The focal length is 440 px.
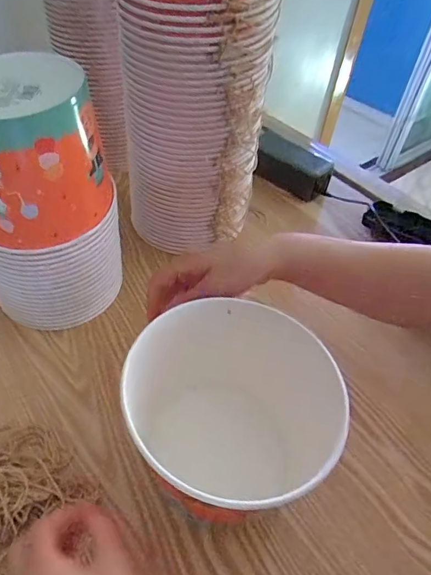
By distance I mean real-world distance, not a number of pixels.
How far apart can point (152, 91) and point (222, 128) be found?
0.083 meters

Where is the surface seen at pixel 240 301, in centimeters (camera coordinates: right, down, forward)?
(1.8, 1.1, 39.2)

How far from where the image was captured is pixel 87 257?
0.516m

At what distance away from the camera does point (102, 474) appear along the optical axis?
41.1cm

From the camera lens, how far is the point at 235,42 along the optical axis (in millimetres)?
395

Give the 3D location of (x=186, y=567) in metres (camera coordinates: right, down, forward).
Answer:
(-0.028, 0.227, 0.376)

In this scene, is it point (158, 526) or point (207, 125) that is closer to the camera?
point (158, 526)

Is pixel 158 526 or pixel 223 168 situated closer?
pixel 158 526

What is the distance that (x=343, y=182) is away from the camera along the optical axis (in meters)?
0.739

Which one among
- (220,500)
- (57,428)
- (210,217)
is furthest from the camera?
(210,217)

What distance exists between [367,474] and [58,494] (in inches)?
11.16

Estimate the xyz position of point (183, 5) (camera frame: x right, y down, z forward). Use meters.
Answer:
(-0.029, -0.243, 0.362)

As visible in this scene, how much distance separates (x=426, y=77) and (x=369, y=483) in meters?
2.224

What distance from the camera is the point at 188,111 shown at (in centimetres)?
44.7

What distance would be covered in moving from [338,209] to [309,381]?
36.2 centimetres

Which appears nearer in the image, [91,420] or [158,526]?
[158,526]

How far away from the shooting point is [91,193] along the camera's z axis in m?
0.417

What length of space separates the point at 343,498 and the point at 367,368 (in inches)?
5.28

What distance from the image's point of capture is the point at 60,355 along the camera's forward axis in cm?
48.3

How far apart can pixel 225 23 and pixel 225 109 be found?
0.279ft

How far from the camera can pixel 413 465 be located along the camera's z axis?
18.03 inches

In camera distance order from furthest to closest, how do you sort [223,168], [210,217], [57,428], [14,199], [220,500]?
[210,217], [223,168], [57,428], [14,199], [220,500]

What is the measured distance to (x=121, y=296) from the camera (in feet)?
1.768
